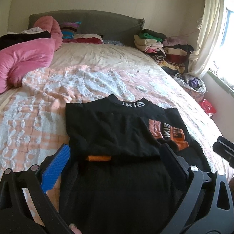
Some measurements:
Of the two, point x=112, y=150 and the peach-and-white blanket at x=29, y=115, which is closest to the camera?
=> point x=112, y=150
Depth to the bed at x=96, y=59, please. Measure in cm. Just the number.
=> 73.5
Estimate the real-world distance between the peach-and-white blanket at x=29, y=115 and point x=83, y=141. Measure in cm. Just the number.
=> 19.7
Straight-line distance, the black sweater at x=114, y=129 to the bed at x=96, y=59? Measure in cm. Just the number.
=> 66.6
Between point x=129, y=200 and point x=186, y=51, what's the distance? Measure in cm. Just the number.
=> 221.6
